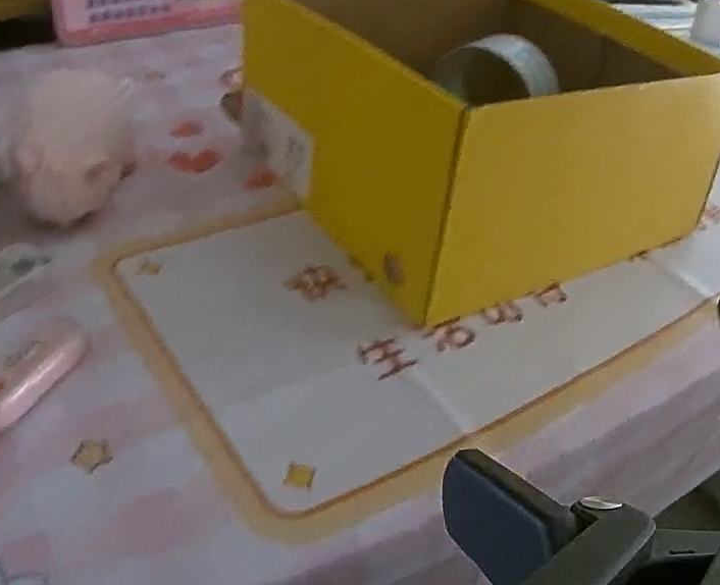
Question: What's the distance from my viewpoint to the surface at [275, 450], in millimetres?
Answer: 308mm

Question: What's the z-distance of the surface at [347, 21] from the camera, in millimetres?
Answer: 497mm

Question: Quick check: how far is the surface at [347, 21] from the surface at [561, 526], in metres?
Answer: 0.451m

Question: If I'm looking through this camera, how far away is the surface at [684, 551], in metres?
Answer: 0.090m

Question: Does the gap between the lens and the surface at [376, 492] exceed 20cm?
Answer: Yep

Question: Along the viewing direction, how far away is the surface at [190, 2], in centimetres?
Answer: 70.7cm

